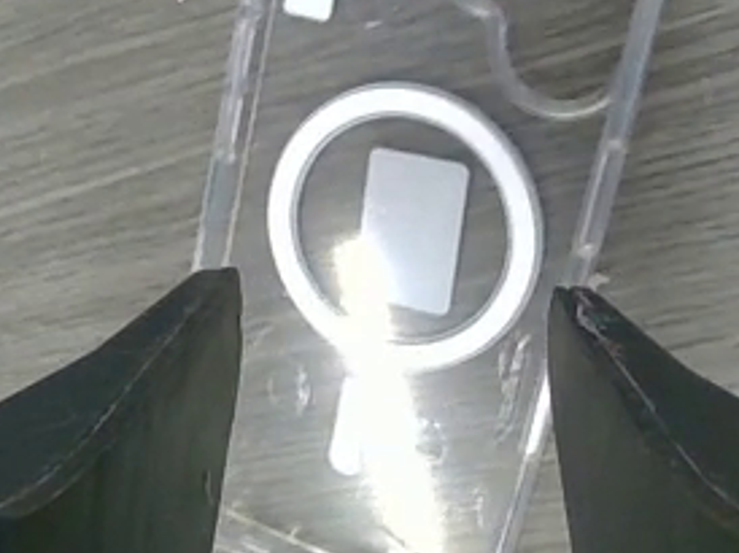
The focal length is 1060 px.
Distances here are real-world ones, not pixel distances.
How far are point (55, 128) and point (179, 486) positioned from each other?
5.27 inches

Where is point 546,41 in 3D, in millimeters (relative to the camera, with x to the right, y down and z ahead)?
(32, -42, 186)

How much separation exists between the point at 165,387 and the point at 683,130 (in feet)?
0.361

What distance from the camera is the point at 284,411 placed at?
223 mm

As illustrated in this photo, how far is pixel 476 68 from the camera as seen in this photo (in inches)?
7.55

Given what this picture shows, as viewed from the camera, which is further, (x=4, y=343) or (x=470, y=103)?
(x=4, y=343)

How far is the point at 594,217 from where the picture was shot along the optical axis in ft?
0.623

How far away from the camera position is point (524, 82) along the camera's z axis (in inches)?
7.44

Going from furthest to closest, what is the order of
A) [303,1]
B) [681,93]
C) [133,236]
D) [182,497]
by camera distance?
1. [133,236]
2. [303,1]
3. [681,93]
4. [182,497]

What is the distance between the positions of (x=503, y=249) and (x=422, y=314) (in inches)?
0.84

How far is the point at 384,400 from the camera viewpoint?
0.702 feet

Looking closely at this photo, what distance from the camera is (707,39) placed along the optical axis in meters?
0.176

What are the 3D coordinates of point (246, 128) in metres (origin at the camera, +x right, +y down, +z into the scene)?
(-0.025, -0.030, 0.212)

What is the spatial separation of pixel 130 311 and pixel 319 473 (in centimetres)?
5.4

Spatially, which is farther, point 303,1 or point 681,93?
point 303,1

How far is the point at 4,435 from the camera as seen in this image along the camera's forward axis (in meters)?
0.092

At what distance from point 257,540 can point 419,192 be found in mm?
86

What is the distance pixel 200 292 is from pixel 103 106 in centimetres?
9.8

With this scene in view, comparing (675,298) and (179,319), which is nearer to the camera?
(179,319)

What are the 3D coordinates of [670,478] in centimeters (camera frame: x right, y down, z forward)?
(2.4, 1.6, 8.4)

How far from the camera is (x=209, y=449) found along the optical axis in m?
0.135

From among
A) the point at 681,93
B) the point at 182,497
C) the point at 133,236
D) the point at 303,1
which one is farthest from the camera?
the point at 133,236

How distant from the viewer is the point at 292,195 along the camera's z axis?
21.1 centimetres
